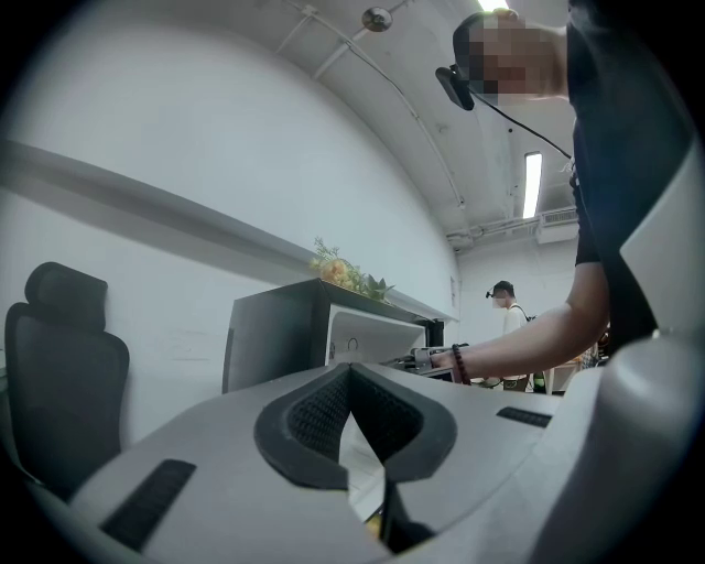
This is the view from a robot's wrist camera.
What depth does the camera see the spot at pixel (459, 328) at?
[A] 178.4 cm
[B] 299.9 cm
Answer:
B
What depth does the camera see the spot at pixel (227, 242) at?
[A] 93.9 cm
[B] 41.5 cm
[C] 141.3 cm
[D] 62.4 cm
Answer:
D
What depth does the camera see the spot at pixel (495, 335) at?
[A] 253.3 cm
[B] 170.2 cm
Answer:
A
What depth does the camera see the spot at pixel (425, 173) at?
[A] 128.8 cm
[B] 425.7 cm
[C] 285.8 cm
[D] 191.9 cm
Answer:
D
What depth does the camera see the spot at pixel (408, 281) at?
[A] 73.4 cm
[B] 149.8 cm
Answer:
B
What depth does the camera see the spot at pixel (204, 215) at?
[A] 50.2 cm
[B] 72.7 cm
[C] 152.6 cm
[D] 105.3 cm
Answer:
A
